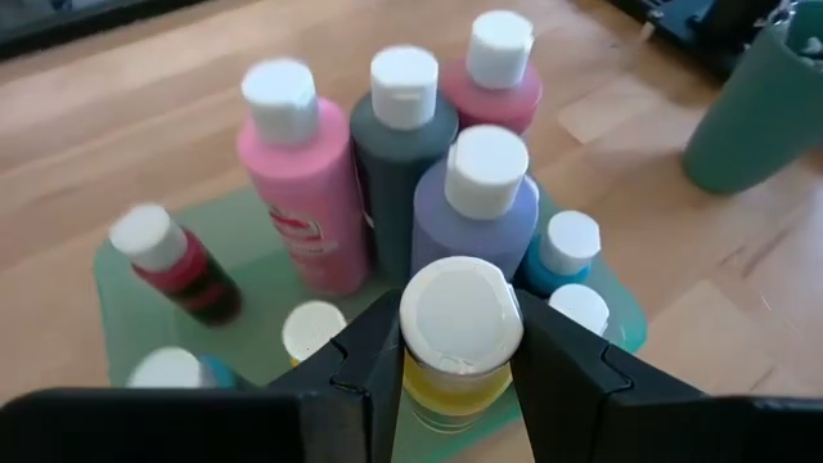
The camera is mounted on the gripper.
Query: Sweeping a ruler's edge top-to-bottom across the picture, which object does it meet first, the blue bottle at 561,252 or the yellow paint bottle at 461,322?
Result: the blue bottle
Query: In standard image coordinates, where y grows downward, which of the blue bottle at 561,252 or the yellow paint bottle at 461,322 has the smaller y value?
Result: the blue bottle
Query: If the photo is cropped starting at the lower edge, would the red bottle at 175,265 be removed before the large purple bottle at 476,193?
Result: yes
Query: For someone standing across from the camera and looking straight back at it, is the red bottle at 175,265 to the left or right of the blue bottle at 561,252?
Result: right
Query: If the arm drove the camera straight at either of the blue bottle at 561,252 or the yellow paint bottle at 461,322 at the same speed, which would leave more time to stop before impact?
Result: the blue bottle
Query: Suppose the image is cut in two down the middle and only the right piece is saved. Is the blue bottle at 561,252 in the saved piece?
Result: yes
